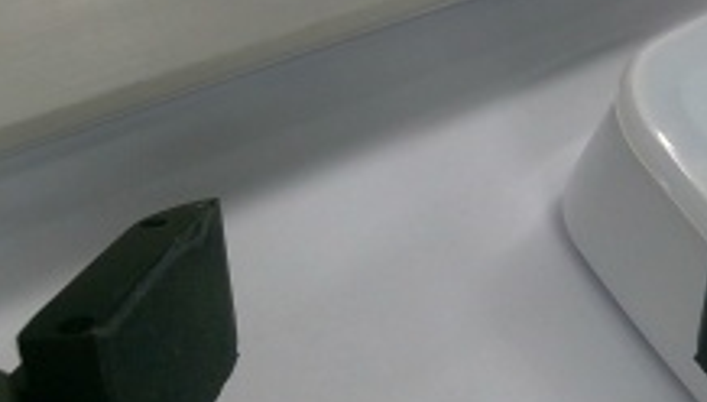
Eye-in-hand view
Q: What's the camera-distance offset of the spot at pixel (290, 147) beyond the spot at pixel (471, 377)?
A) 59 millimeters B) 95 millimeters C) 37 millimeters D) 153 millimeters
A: C
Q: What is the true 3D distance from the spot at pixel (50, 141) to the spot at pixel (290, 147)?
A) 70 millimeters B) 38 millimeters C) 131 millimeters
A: A
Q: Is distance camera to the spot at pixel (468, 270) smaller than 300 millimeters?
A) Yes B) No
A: A
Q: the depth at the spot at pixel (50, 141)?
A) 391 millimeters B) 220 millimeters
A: B
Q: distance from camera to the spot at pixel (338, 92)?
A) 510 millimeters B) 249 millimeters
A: B
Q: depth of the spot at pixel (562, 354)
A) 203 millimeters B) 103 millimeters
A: A
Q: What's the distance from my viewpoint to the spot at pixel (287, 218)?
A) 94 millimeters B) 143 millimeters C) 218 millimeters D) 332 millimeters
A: C
